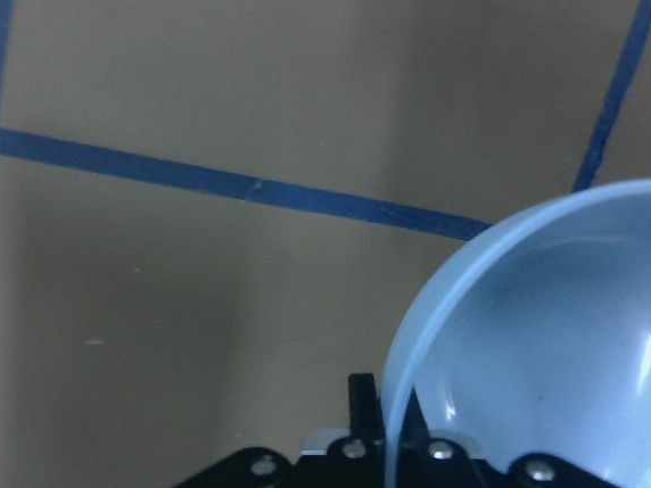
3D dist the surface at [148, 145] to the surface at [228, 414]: 12.3cm
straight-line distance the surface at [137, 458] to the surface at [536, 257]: 18.9cm
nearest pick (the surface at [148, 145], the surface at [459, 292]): the surface at [459, 292]
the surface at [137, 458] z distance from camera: 23.6cm
